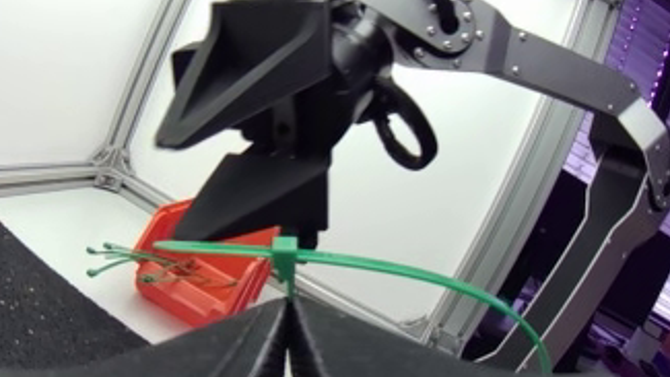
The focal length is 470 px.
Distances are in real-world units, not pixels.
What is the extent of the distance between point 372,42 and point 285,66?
107 millimetres

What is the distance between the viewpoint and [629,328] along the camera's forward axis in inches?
63.56

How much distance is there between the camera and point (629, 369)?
4.469 feet

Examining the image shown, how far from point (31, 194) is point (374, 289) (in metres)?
0.618

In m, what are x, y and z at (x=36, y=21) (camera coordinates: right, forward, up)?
(-0.441, 0.563, 0.252)

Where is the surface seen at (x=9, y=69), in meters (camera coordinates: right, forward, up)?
(-0.479, 0.556, 0.179)

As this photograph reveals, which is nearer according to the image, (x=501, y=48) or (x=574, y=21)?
(x=501, y=48)

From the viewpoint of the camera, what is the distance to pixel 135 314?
0.525 m

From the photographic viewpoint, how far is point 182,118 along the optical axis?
0.160 m

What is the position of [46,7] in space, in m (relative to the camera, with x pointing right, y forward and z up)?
(-0.427, 0.567, 0.275)

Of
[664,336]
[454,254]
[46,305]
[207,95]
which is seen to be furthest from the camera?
[664,336]

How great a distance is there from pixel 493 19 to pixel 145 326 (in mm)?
488

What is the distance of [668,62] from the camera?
2.127 meters

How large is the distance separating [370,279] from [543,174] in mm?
351

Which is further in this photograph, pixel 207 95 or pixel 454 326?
pixel 454 326

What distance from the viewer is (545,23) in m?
0.733

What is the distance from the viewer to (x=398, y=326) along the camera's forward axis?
79.7cm

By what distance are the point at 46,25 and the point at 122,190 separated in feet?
1.247

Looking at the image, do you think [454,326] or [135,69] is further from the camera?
[135,69]

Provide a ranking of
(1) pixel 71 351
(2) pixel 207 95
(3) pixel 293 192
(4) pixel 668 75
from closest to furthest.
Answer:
1. (2) pixel 207 95
2. (3) pixel 293 192
3. (1) pixel 71 351
4. (4) pixel 668 75

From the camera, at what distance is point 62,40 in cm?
63.6

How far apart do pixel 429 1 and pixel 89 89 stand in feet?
2.337

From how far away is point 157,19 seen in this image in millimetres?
826
